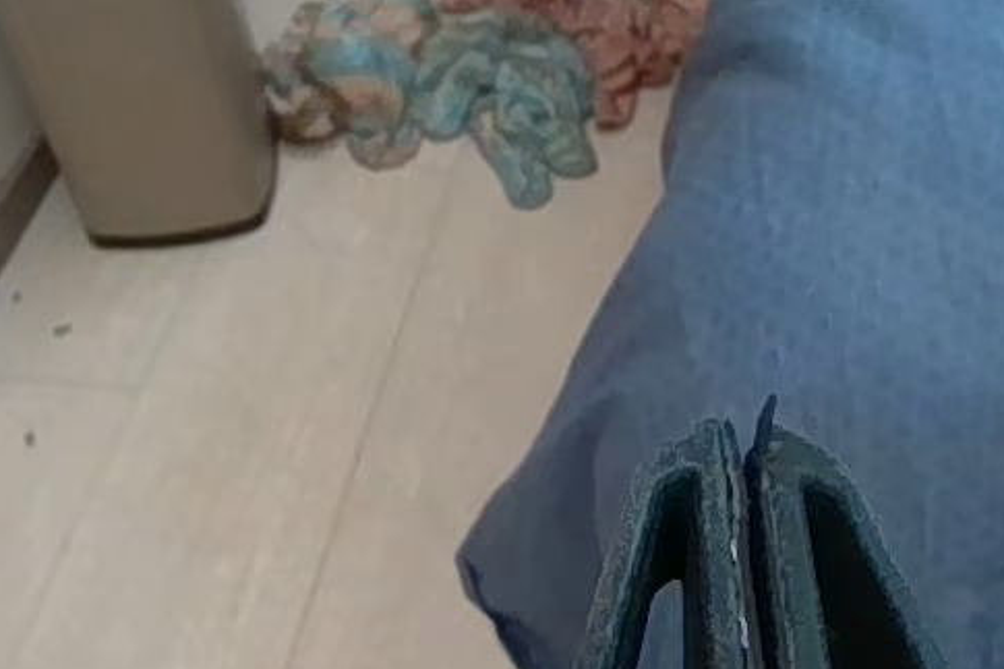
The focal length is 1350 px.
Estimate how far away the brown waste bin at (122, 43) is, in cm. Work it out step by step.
Real size ≈ 18.8 cm
Edges: (24, 77), (238, 5)
Size in pixels = √((238 − 24)² + (77 − 5)²) = 226 px
Distance from the camera = focal length × real size ÷ size in pixels = 1350 × 18.8 ÷ 226 = 112.3 cm
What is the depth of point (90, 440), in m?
1.160
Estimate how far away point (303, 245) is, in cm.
127.3
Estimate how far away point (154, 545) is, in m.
1.092
